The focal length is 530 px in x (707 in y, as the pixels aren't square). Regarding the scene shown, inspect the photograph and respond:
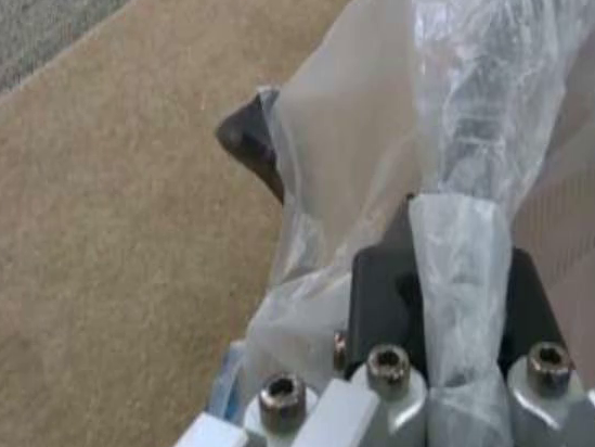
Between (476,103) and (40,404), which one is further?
(40,404)

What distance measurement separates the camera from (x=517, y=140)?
0.107 metres

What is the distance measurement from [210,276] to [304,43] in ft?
0.747

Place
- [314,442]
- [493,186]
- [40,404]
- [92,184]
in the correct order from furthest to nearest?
[92,184], [40,404], [493,186], [314,442]

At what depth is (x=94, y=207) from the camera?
17.54 inches

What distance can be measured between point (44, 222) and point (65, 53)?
156 millimetres

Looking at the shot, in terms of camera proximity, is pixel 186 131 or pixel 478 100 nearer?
pixel 478 100

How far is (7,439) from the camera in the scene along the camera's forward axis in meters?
0.355

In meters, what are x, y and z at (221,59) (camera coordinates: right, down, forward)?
(-0.071, -0.120, 0.536)

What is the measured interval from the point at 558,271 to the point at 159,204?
326mm

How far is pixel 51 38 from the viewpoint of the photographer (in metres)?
0.551

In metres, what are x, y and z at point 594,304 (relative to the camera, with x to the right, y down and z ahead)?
(0.124, 0.025, 0.203)

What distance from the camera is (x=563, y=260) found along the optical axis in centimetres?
20.1

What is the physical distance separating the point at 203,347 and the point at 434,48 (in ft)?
0.983

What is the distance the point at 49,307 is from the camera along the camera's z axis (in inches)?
15.80

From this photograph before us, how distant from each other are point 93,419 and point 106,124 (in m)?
0.207

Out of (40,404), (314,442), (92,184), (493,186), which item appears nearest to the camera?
(314,442)

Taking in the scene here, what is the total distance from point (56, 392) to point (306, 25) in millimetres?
349

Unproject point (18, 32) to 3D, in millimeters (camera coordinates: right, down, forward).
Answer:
(-262, -137, 555)

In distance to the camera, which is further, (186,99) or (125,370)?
(186,99)

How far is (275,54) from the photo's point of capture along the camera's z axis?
1.775ft

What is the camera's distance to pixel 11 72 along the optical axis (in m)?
0.526

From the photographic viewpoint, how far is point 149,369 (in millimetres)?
378
